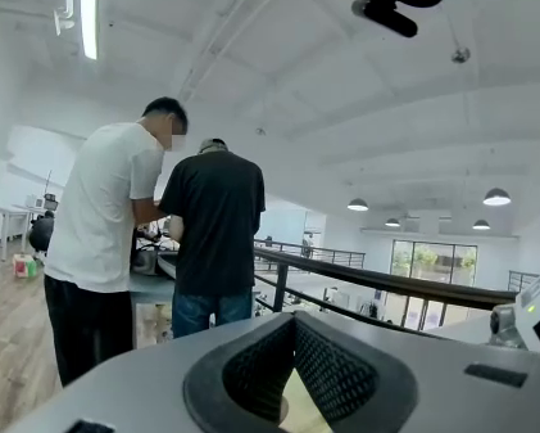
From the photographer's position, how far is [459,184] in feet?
12.471

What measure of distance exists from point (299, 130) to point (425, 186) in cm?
399.4

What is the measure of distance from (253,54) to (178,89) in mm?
1534

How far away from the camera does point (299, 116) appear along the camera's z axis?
3.680m

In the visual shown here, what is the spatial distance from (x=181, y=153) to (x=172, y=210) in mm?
3034

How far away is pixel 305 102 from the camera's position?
323.7 cm

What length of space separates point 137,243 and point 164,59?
2.869m

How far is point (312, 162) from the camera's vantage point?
504.5 centimetres

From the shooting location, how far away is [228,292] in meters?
0.757

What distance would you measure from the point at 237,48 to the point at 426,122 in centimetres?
347.8

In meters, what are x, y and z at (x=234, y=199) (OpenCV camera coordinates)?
(-0.147, -0.068, 0.788)

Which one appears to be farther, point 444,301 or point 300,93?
point 300,93

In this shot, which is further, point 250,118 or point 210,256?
point 250,118

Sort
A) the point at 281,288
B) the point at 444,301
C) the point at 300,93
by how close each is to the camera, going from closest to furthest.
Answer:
the point at 444,301
the point at 281,288
the point at 300,93

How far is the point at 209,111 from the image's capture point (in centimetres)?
348.3

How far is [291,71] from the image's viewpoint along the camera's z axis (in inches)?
101.07

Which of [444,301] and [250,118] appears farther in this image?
[250,118]

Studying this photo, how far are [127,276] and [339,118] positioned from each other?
12.928 ft

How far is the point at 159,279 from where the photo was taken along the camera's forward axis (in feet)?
3.393

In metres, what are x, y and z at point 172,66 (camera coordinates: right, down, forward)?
(-1.563, -2.316, 2.448)

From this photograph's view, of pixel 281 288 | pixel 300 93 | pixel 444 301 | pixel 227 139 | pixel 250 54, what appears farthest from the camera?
pixel 227 139

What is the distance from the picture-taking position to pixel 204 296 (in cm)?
72.8

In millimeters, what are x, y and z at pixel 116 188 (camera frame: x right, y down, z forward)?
(-542, -100, 594)
